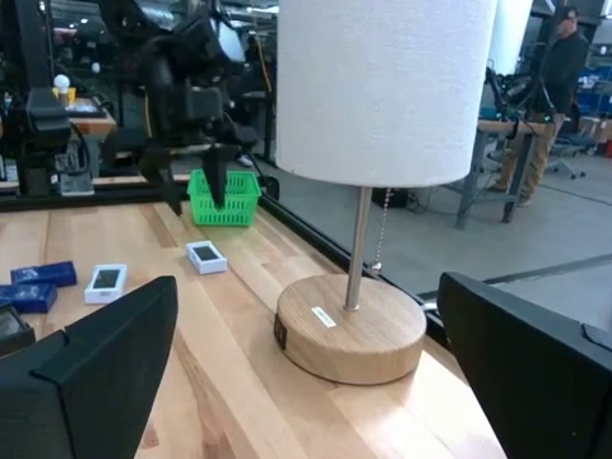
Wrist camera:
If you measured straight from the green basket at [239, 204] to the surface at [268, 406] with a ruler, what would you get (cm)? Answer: 37.4 centimetres
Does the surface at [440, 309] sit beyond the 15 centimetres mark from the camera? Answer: no
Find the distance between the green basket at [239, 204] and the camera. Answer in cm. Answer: 63.8 centimetres
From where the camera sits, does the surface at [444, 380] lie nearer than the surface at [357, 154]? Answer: no
